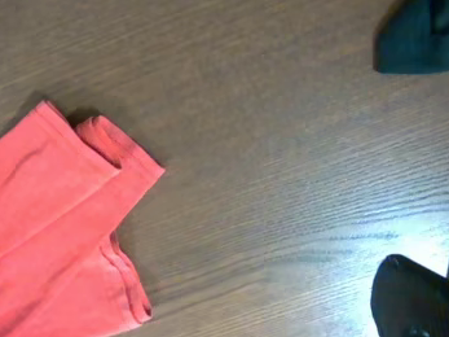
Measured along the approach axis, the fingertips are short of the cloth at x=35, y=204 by 184 millimetres.
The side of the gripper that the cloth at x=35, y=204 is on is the left.
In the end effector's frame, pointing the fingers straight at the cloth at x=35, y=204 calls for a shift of 106 millimetres to the left and 114 millimetres down.
